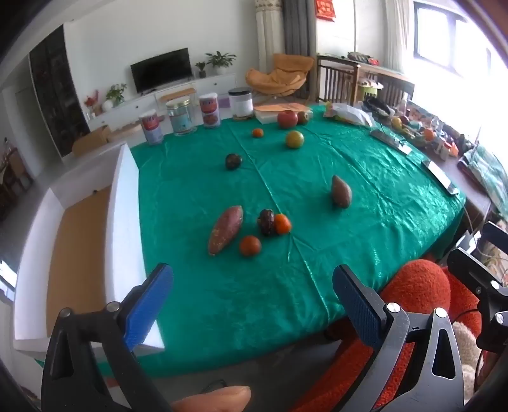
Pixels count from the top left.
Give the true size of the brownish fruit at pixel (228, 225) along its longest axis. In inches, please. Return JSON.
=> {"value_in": 3.6}
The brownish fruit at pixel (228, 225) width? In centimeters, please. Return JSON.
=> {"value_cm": 3.6}
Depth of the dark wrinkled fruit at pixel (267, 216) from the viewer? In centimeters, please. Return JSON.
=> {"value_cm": 29.8}
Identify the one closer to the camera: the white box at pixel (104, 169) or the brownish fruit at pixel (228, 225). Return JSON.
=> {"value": "brownish fruit"}
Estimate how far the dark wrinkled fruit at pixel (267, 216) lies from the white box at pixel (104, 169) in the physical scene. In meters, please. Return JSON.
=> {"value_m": 0.447}
